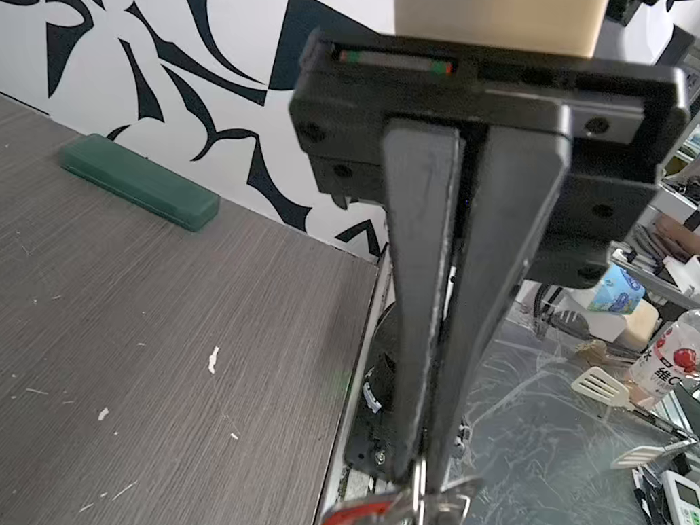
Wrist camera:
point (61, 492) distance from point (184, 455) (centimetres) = 9.0
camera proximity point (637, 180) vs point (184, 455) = point (637, 180)
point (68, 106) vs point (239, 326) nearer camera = point (239, 326)
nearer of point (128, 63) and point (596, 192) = point (596, 192)
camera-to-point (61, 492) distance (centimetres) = 37.6
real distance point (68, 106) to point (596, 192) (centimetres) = 87.4
